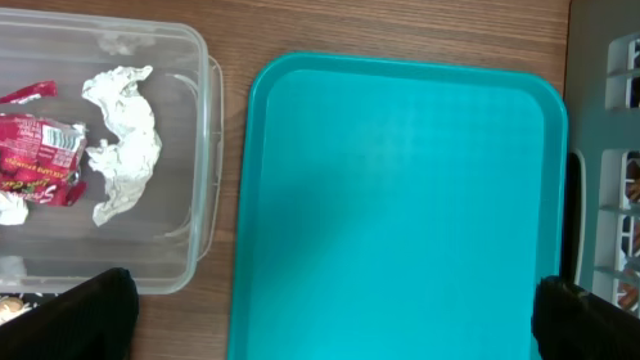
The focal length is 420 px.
Test item: indicate whether the teal tray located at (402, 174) is located left or right of the gripper. Return JSON.
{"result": "right"}
For alignment with the red shiny snack wrapper, what lateral step should the arm take? (Unit: centimetres) Return JSON. Count right as positive.
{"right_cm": -26.7}
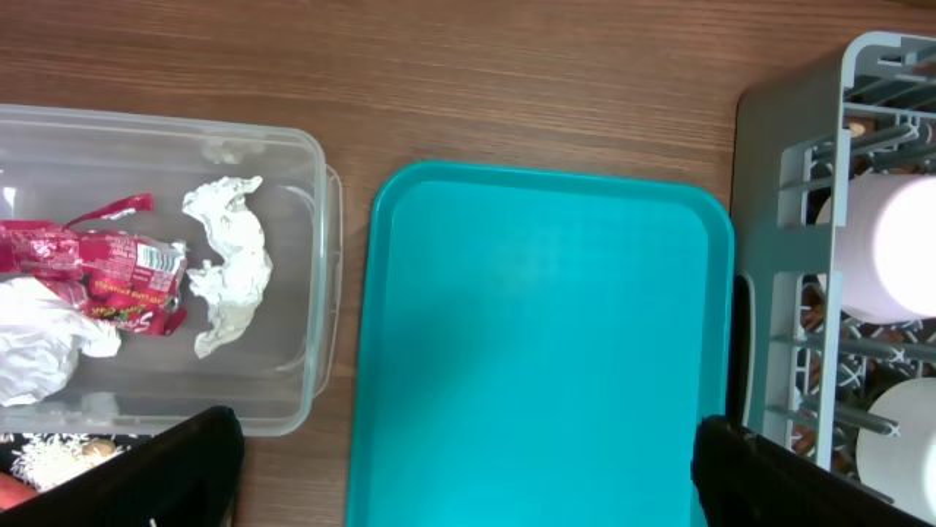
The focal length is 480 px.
Test item: indicate whether the red shiny snack wrapper is located left or right of the gripper. Return JSON.
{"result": "left"}
For alignment with the teal tray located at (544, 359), what lateral step should the arm take? (Unit: centimetres) Return JSON. Count right as positive.
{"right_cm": 6.3}
